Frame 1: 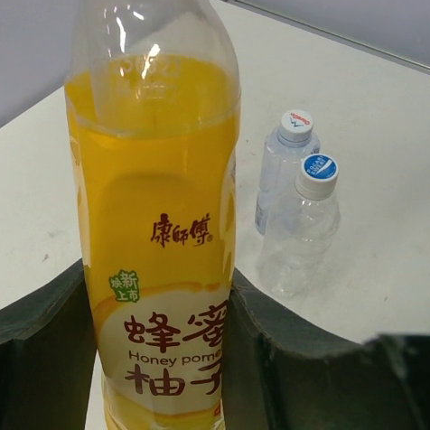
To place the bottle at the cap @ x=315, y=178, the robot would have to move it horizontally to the right in the image.
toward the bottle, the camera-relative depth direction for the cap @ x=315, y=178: closer
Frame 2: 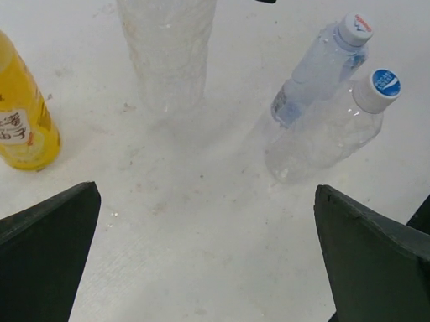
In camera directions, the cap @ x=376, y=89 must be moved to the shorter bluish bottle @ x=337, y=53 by 0.2 inches to the left, 2.0 inches up and 3.2 inches forward.
